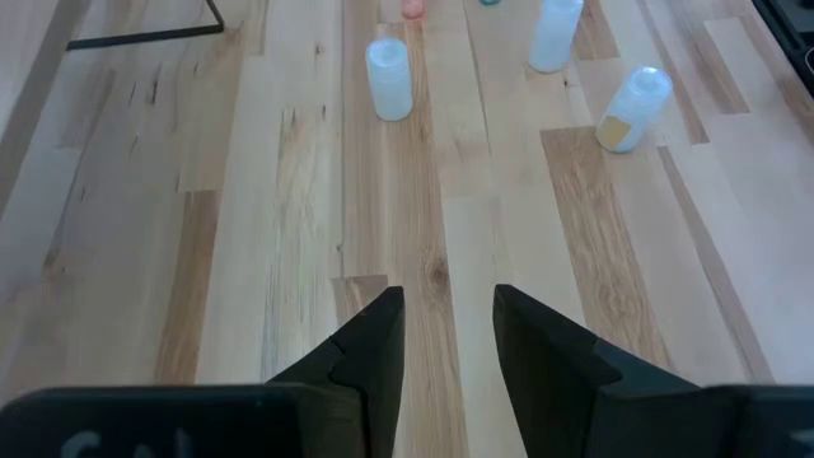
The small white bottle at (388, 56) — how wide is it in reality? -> 3.2 cm.
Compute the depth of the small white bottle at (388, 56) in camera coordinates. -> 30.5 cm.
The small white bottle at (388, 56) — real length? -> 6.5 cm.
